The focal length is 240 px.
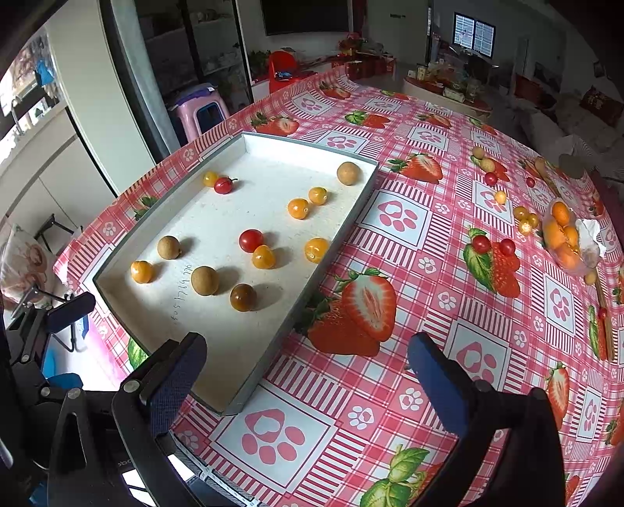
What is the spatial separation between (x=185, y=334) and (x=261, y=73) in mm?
2282

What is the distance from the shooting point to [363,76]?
2.40 meters

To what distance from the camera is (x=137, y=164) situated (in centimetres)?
95.3

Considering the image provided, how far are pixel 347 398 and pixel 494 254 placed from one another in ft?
0.74

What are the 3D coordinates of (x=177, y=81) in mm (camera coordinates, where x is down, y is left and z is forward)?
(-1255, 869, 1081)

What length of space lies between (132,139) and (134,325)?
1.19 m

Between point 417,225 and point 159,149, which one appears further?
point 159,149

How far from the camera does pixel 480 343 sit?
6.51 inches

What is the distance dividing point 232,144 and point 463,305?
352 mm

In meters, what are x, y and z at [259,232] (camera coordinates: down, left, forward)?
(-0.032, 0.044, 0.221)

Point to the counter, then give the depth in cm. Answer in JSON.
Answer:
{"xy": [429, 242], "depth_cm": 22.8}

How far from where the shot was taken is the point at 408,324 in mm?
185

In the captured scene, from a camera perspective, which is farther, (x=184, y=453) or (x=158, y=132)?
(x=158, y=132)

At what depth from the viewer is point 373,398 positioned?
0.15 meters

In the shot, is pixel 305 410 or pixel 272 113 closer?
pixel 305 410

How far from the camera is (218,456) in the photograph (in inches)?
5.20

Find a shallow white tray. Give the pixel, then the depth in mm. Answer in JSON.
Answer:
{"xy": [351, 218], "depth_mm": 221}

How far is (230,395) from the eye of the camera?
0.16 meters

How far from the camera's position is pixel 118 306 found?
0.659 ft
